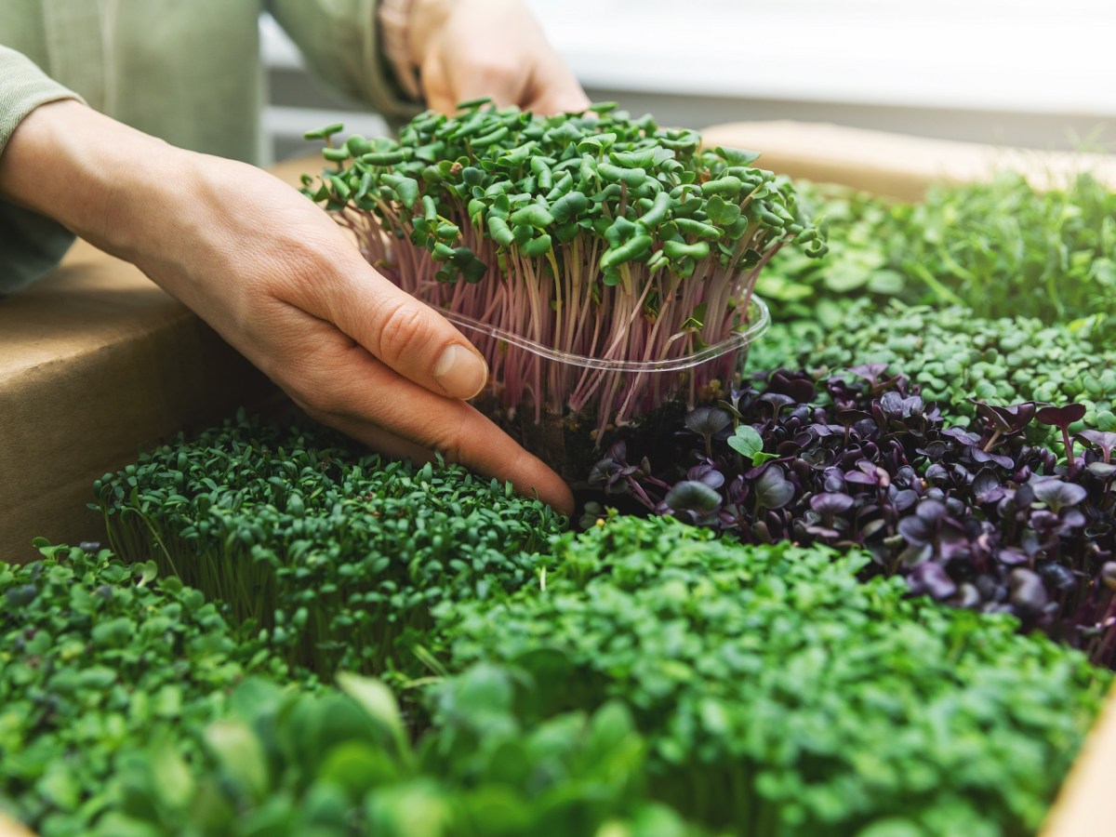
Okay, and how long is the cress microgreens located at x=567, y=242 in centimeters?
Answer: 14.9
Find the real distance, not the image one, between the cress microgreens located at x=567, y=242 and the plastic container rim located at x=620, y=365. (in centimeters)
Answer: 3.8
